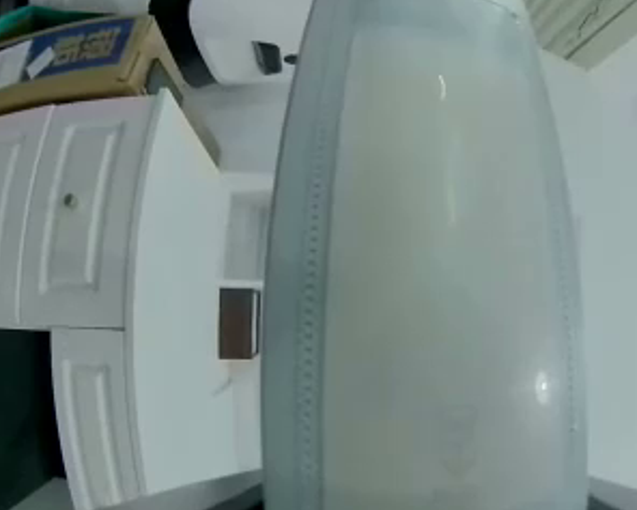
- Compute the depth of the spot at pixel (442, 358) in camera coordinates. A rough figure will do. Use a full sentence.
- The spot at pixel (442, 358) lies at roughly 0.06 m from the camera.
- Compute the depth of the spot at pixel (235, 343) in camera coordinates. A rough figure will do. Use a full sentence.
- The spot at pixel (235, 343) lies at roughly 0.90 m from the camera.
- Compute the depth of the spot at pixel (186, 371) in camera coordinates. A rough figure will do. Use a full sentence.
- The spot at pixel (186, 371) lies at roughly 0.68 m from the camera.
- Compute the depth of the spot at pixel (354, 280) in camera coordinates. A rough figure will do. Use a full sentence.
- The spot at pixel (354, 280) lies at roughly 0.07 m from the camera.
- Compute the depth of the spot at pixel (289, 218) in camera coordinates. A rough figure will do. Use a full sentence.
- The spot at pixel (289, 218) lies at roughly 0.08 m from the camera.
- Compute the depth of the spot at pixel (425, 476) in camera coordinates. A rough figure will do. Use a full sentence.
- The spot at pixel (425, 476) lies at roughly 0.06 m from the camera.
